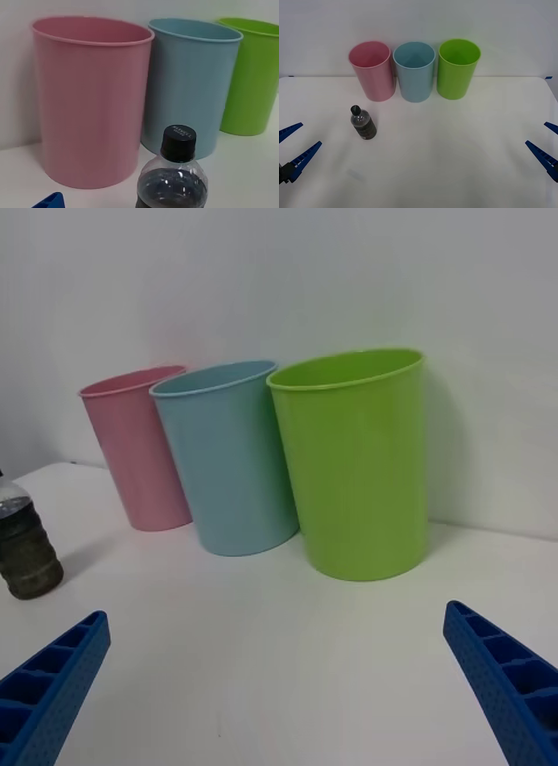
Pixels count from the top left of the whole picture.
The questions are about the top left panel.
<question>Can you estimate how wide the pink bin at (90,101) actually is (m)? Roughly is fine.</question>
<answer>The span of the pink bin at (90,101) from edge to edge is 0.15 m.</answer>
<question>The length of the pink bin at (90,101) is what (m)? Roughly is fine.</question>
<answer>The longest side of the pink bin at (90,101) is approximately 0.27 m.</answer>
